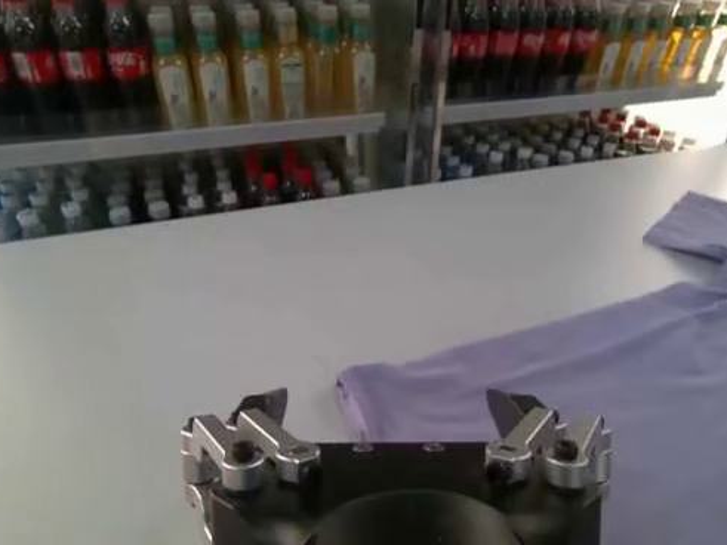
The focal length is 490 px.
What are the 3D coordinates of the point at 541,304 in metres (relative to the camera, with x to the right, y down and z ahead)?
(0.135, 0.024, 0.370)

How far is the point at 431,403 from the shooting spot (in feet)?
0.936

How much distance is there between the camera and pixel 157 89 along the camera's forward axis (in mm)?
865

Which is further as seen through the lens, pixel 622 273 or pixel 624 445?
pixel 622 273

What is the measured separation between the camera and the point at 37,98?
80.5 cm

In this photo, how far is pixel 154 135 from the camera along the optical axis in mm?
870

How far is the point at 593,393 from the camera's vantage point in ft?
0.962

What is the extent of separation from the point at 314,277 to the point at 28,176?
3.053 feet

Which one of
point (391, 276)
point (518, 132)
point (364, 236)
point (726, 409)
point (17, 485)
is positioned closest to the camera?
point (17, 485)

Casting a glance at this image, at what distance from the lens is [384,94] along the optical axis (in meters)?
0.981

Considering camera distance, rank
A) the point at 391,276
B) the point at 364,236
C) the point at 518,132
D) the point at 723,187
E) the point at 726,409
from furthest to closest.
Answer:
the point at 518,132, the point at 723,187, the point at 364,236, the point at 391,276, the point at 726,409

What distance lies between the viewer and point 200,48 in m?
0.849

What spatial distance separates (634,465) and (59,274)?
0.417 meters

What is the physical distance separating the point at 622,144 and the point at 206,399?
4.499 ft

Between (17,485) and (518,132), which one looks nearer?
(17,485)

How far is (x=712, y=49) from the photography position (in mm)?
1226

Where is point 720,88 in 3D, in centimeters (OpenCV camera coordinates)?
(96.2, -49.6, 130.4)

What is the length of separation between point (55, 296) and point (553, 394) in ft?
1.168

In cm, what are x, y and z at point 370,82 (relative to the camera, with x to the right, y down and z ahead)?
(1.5, -37.8, 97.1)

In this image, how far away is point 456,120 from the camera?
1072mm

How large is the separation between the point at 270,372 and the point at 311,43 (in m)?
0.794

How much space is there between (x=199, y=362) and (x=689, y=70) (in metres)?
1.435

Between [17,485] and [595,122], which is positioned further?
[595,122]
